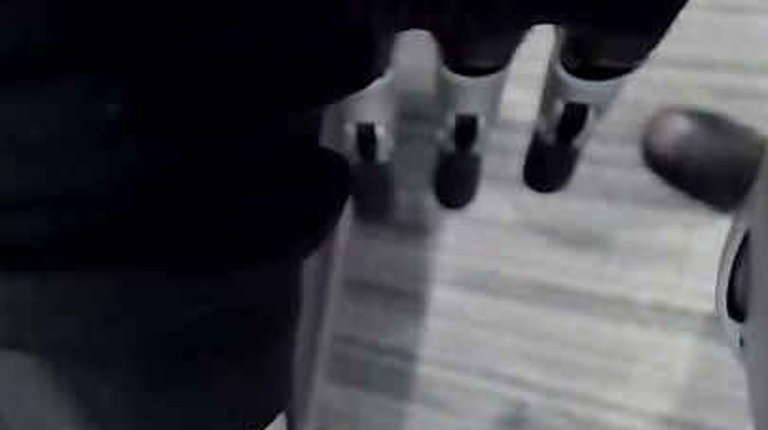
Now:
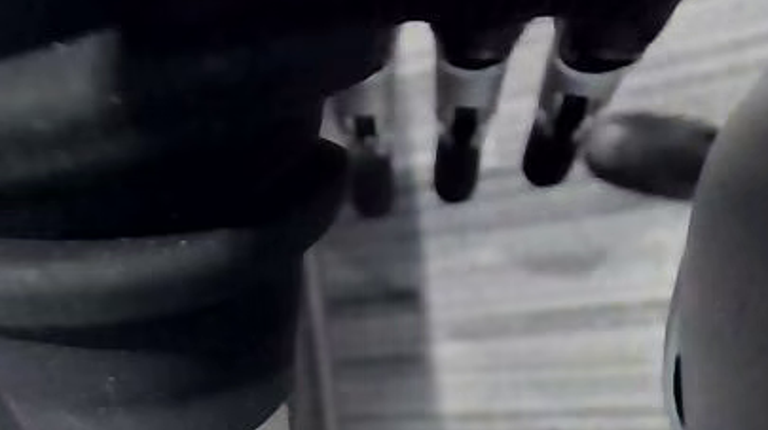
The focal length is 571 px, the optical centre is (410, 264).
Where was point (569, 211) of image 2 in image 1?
[606, 196]
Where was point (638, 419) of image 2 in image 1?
[603, 412]
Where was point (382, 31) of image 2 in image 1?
on the gripper
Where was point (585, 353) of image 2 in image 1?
[575, 337]
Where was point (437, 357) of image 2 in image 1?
[429, 300]
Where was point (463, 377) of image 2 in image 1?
[449, 327]
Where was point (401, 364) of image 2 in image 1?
[391, 297]
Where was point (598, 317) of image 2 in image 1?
[599, 306]
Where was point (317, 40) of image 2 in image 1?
on the gripper
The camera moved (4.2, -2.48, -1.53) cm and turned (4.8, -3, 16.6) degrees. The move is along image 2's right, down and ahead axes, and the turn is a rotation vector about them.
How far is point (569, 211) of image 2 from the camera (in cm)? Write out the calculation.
In image 1: (606, 196)
Lens distortion: small
With the camera's turn undone = (606, 196) rotated by (-4.8, 3, -16.6) degrees = (616, 185)
Shift in x = 616 − 569 = 47 px
Pixels from centre = 616 − 410 = 206 px
Depth = (focal length × move right − pixels from centre × move ahead) ÷ shift = (571 × 4.2 − 206 × (-1.53)) ÷ 47 = (2398.2 − (-315.18)) ÷ 47 = 2713.38 ÷ 47 = 57.7 cm
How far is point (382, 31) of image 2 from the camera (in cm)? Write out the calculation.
In image 1: it moves with the camera, so can't triangulate
Depth by eye ≈ 6.4 cm
